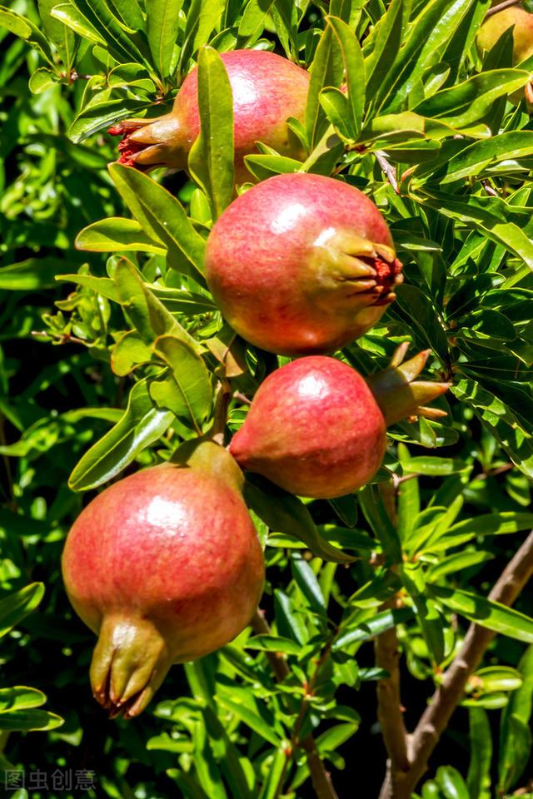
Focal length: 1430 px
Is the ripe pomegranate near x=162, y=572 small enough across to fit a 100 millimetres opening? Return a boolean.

true

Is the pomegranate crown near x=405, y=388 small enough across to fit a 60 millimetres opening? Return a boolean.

true

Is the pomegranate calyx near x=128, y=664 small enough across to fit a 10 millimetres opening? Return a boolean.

false

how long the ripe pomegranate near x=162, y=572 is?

98 millimetres

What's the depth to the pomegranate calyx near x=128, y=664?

492 millimetres

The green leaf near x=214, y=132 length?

67 millimetres

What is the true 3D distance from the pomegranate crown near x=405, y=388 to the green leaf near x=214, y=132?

127 millimetres

